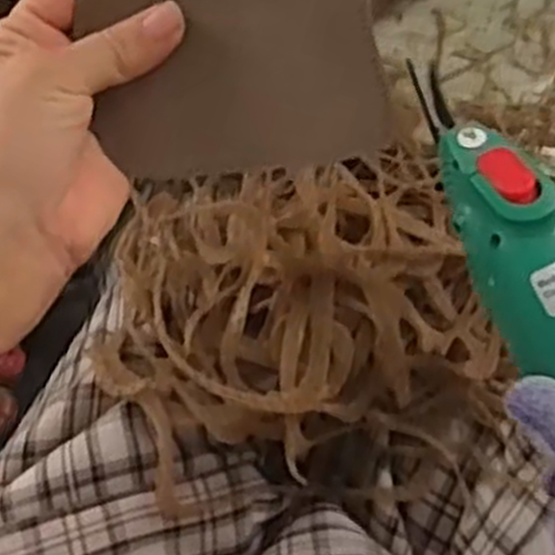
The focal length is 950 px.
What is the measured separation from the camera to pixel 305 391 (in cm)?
41.6

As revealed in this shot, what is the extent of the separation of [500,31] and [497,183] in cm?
21.4

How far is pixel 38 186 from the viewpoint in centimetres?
32.6

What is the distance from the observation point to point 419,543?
46.4 centimetres

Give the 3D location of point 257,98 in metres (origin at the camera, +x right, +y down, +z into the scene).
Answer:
(-0.007, -0.066, 0.345)

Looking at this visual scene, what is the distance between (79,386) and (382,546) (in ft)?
0.527

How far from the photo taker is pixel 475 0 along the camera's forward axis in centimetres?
49.7

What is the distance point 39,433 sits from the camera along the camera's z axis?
44.9cm

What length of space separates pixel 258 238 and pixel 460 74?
15.2 cm

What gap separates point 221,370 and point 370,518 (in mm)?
110

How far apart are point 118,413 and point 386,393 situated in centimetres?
12.1

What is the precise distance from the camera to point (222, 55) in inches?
13.61

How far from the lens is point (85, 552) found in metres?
0.417

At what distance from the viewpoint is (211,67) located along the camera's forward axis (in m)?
0.349

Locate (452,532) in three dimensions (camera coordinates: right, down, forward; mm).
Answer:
(82, 118, 459)

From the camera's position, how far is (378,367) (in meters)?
0.430

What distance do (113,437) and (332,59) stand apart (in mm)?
202

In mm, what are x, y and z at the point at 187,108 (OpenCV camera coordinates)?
(-34, -64, 355)
